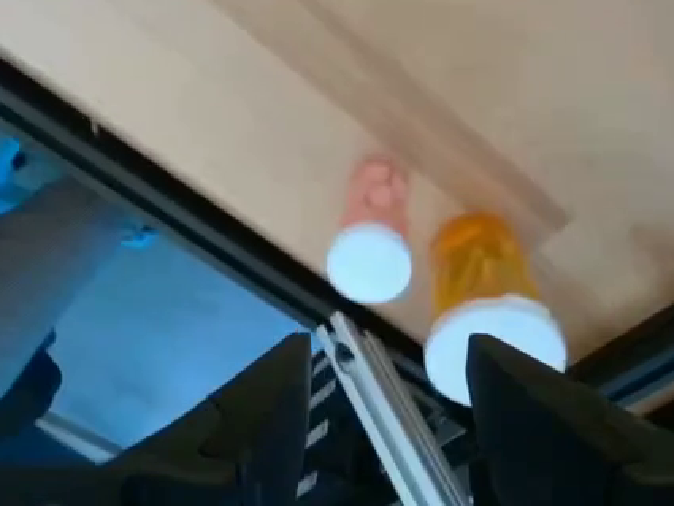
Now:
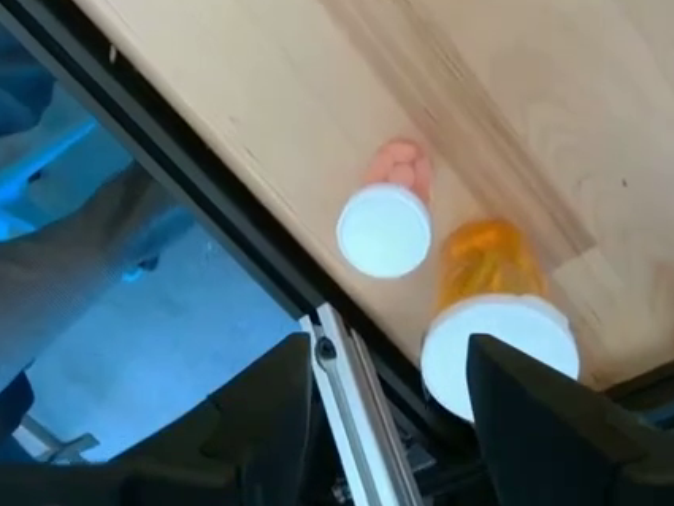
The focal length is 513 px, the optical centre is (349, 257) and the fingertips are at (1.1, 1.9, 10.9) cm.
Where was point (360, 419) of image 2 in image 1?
[383, 407]
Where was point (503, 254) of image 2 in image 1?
[485, 249]
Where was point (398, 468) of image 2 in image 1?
[427, 449]
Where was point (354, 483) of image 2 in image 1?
[388, 464]
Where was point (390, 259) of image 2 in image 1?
[378, 289]
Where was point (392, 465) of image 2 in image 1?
[421, 447]
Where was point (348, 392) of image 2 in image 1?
[368, 385]
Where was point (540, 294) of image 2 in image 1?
[521, 290]
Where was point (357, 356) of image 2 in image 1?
[373, 353]
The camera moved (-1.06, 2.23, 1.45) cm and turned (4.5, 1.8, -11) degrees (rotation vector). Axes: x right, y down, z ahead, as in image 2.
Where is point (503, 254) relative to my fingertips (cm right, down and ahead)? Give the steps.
Same point in image 1: (485, 249)
Lens distortion: small
Corrected for the turn = (485, 249) rotated by (-4.5, -1.8, 11) degrees = (464, 313)
Disparity in y = 313 - 254 = 59 px
Pixels from centre = 313 - 257 = 56 px
Depth = (focal length × move down - pixels from centre × move ahead) / disparity = (513 × 2.23 - 56 × 1.45) / 59 = (1143.99 - 81.2) / 59 = 1062.79 / 59 = 18.0 cm
Right of the camera = (x - centre x) × depth / focal length = (503 - 349) × 18.0 / 513 = 5.4 cm
Down from the camera = (y - centre y) × depth / focal length = (254 - 257) × 18.0 / 513 = -0.1 cm
Offset = (right, down, depth) - fingertips = (5.4, -0.1, 18.0) - (1.1, 1.9, 10.9) = (4.3, -2.0, 7.1) cm
Would closing now pinch that exact spot? no
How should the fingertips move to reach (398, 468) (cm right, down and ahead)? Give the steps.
Same point in image 1: (427, 449)
Lens distortion: small
Corrected for the turn = (427, 449) rotated by (-4.5, -1.8, 11) degrees = (370, 506)
Disparity in y = 506 - 468 = 38 px
Pixels from centre = 506 - 257 = 249 px
Depth = (focal length × move down - pixels from centre × move ahead) / disparity = (513 × 2.23 - 249 × 1.45) / 38 = (1143.99 - 361.05) / 38 = 782.94 / 38 = 20.6 cm
Right of the camera = (x - centre x) × depth / focal length = (398 - 349) × 20.6 / 513 = 2.0 cm
Down from the camera = (y - centre y) × depth / focal length = (468 - 257) × 20.6 / 513 = 8.5 cm
Offset = (right, down, depth) - fingertips = (2.0, 8.5, 20.6) - (1.1, 1.9, 10.9) = (0.9, 6.6, 9.7) cm
Would closing now pinch that exact spot? no
